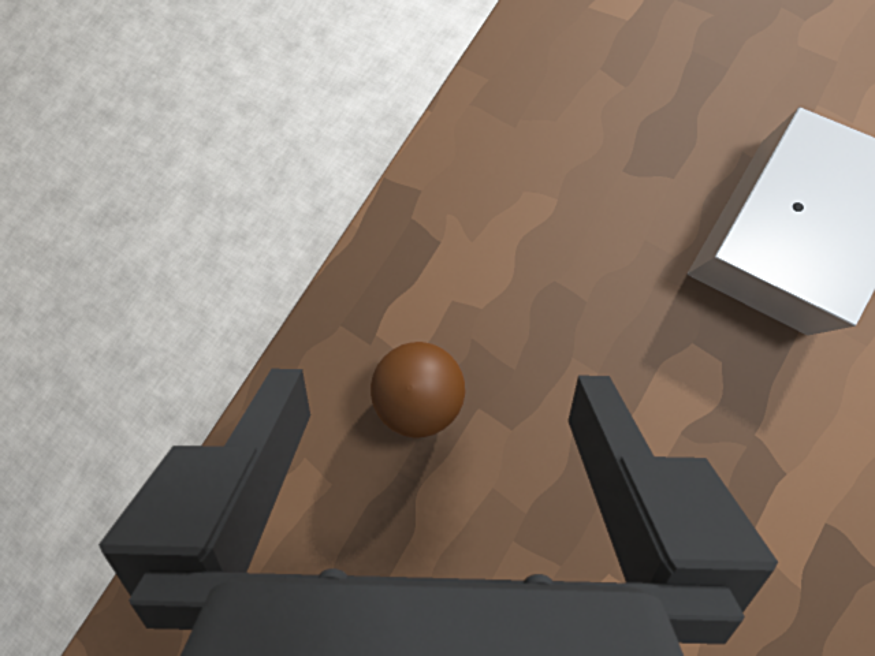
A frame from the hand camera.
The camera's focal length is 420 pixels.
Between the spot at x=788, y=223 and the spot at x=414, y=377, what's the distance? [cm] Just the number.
17
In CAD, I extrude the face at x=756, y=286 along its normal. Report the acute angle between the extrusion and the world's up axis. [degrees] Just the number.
89
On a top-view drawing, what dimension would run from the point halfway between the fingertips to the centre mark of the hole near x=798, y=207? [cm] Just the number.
17
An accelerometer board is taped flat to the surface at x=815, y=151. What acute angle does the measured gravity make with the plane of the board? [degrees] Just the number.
90
